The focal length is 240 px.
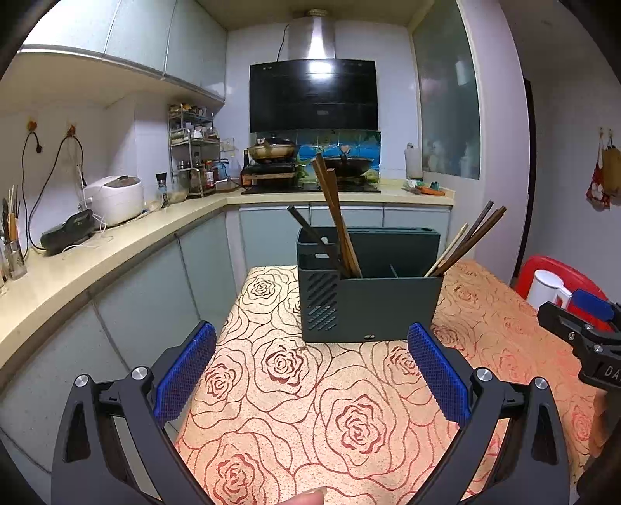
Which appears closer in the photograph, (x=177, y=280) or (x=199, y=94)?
(x=177, y=280)

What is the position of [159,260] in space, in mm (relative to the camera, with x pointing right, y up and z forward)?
(-482, -8, 658)

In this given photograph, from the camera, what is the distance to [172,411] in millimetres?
61

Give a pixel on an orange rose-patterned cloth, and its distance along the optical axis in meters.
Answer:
(329, 408), 0.244 meters

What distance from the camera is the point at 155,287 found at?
631 mm

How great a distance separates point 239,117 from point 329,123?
66.4 centimetres

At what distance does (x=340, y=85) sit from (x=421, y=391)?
64.27 inches

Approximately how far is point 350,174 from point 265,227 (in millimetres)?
568

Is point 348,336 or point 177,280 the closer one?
point 348,336

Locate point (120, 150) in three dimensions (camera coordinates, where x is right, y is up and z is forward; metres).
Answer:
(-0.978, 0.556, 0.849)

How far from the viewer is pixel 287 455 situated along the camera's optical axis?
185 mm

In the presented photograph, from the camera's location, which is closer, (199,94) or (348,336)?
(348,336)

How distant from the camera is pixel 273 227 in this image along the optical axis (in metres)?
1.204

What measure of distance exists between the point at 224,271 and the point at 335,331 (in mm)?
972

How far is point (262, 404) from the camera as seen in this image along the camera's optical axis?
0.250m

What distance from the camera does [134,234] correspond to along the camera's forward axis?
60.6 centimetres

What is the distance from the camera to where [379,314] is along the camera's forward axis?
329 millimetres

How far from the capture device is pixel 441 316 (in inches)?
15.47
